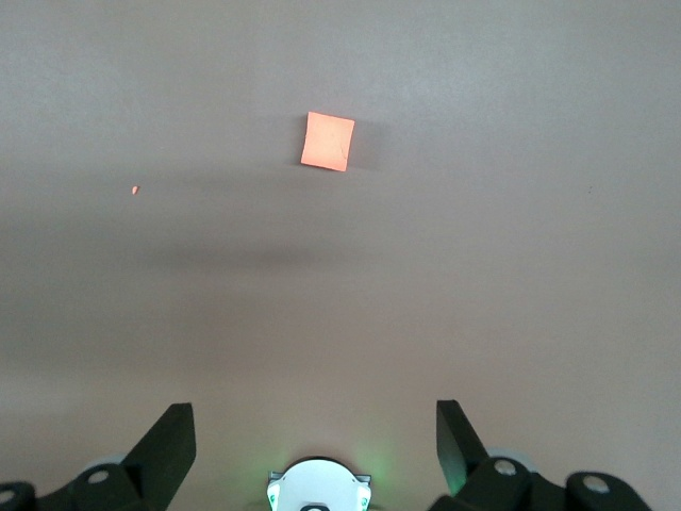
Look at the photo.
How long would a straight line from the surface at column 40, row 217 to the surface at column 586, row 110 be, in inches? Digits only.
31.4
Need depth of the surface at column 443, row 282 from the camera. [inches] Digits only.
24.8
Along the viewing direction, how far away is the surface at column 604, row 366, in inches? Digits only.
26.2
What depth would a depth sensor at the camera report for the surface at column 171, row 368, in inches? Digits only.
27.1
